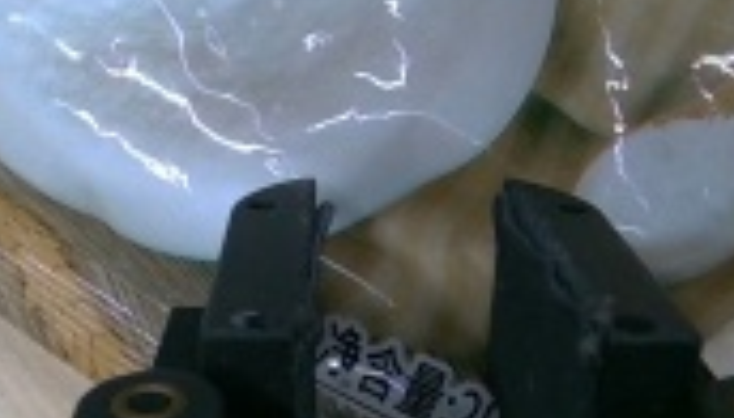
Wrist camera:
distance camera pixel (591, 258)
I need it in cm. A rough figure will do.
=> 8
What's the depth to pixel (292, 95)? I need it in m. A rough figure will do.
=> 0.11
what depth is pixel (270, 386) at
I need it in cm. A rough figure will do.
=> 7
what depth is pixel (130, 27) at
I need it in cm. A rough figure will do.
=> 12
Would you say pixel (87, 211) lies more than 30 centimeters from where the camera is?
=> no
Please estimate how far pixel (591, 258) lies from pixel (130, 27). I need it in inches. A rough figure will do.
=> 3
